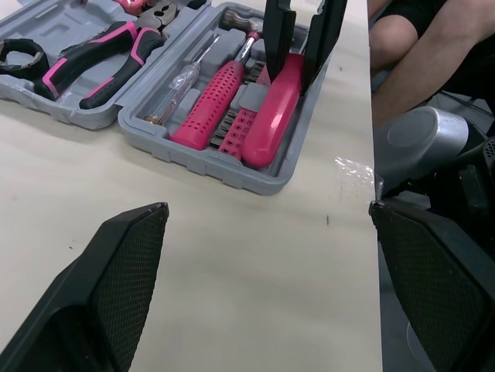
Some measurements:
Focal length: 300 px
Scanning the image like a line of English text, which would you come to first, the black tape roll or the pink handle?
the black tape roll

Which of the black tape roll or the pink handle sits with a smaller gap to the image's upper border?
the black tape roll

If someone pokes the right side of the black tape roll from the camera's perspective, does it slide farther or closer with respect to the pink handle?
farther

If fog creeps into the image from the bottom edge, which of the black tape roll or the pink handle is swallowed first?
the pink handle

